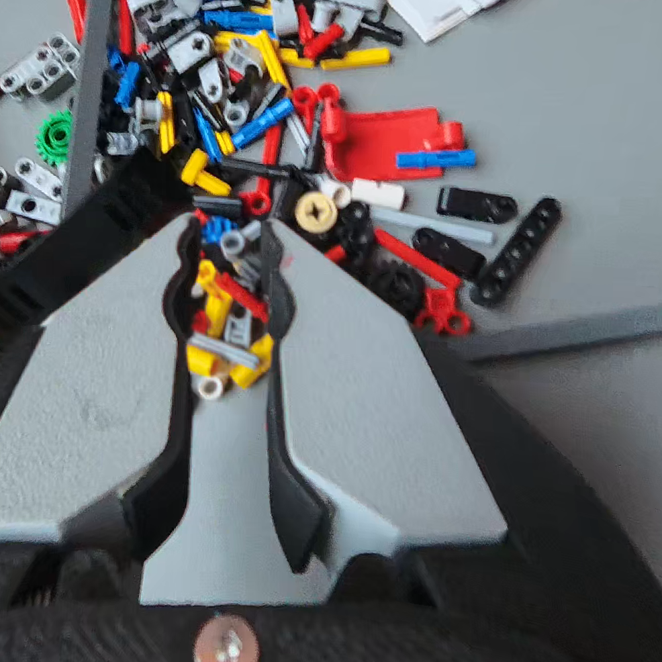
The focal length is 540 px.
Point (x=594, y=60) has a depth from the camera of 191 mm.
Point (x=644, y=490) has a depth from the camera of 183 mm.
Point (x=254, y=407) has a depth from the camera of 179 mm.
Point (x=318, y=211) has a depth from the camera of 178 mm.
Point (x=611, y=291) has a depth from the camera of 187 mm.
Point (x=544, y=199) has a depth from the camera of 181 mm.
